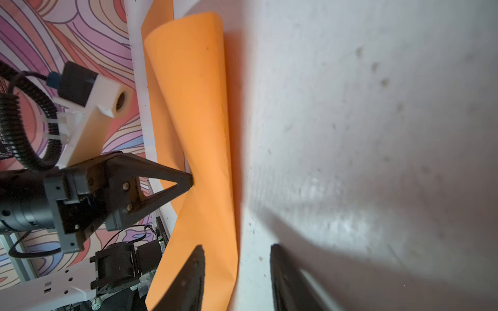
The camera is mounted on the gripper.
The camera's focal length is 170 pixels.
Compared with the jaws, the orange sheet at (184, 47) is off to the left.
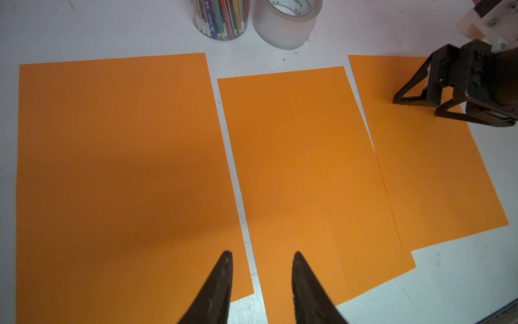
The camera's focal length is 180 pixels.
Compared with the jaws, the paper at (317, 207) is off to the right.
